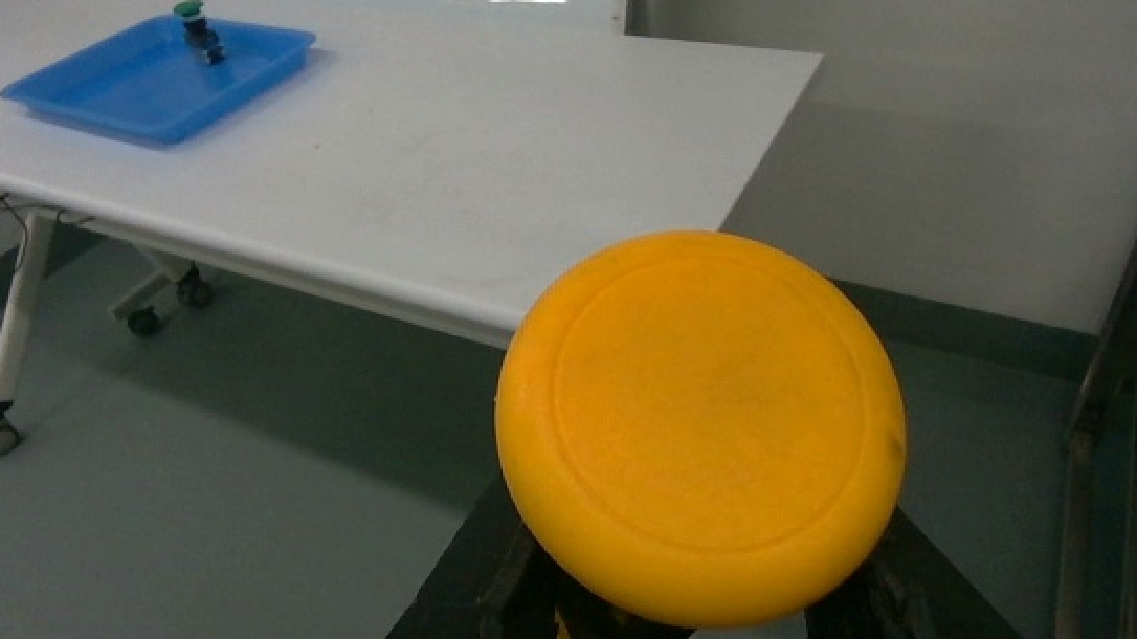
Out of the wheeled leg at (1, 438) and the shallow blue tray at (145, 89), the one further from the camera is the wheeled leg.
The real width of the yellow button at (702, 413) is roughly 1.4 in.
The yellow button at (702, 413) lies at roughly 2.9 in from the camera.
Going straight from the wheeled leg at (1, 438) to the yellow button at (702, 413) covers 75.4 in.
